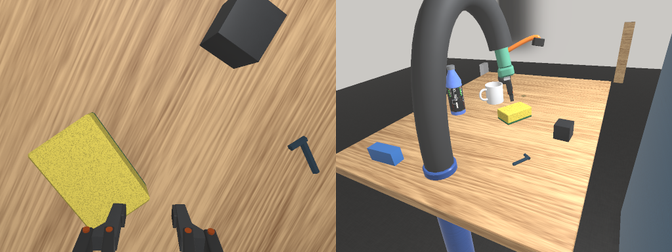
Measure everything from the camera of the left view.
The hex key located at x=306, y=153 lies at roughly 12.0 inches from the camera.
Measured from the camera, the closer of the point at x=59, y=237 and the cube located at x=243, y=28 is the cube located at x=243, y=28.
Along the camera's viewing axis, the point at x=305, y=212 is 12.8 inches out.
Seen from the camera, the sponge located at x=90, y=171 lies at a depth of 8.5 inches.
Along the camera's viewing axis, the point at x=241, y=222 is 12.0 inches out.
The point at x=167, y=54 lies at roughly 10.2 inches from the camera.
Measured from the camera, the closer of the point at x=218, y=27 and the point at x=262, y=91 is the point at x=218, y=27.
